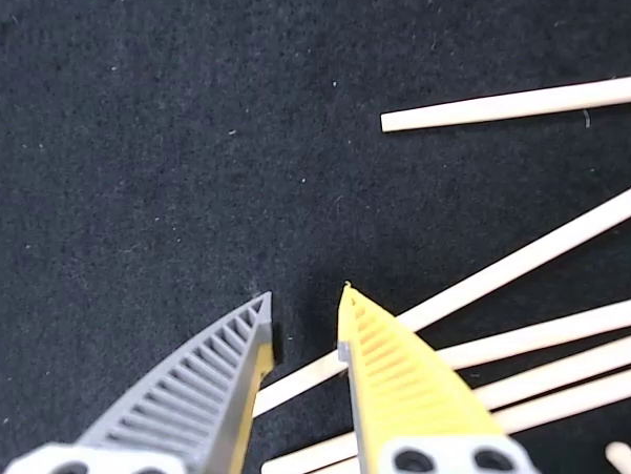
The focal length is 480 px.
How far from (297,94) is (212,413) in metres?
0.087

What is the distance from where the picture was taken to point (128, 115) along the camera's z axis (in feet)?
0.460

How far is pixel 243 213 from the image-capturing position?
13.5cm

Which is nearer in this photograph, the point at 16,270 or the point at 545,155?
the point at 545,155

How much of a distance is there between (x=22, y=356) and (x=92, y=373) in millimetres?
24

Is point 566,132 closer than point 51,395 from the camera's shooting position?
Yes

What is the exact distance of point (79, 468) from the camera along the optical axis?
0.069 metres

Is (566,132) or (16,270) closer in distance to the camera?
(566,132)

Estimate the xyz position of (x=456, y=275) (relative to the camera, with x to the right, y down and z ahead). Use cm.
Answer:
(3.7, 1.0, 12.7)

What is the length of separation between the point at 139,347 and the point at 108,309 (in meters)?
0.015

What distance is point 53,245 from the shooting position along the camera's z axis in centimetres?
14.4

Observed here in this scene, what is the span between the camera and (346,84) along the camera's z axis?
131mm

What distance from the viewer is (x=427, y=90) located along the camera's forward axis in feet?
0.420

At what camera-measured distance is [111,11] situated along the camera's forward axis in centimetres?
14.1

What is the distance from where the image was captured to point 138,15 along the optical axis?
0.140 m

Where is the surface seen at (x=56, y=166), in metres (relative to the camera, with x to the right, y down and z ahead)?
(-0.079, -0.021, 0.143)

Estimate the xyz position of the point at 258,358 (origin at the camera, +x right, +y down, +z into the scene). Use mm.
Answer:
(-13, 27, 106)

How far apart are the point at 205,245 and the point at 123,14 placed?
7.3cm

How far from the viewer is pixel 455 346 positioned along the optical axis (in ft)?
0.418

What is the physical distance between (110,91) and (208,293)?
0.067m

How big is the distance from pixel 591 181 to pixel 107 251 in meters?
0.134
